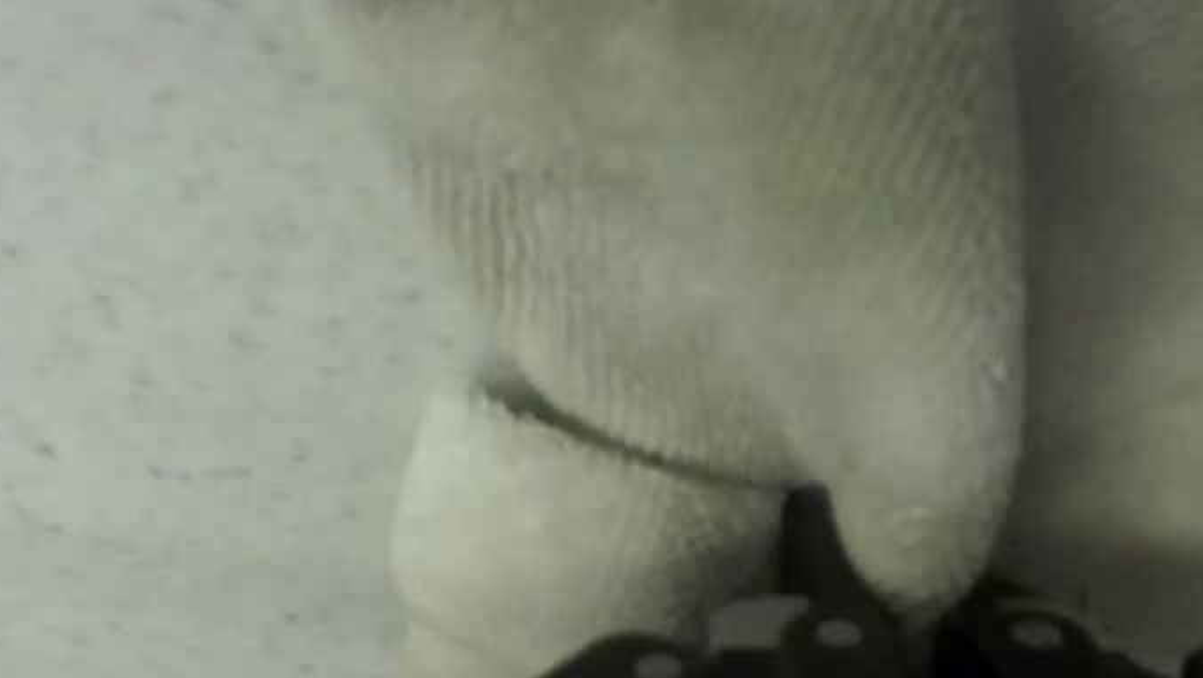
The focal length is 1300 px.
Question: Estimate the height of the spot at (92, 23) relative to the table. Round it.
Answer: Relative to the table, the height of the spot at (92, 23) is 0 cm.

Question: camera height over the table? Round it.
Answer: The camera is 14 cm above the table.

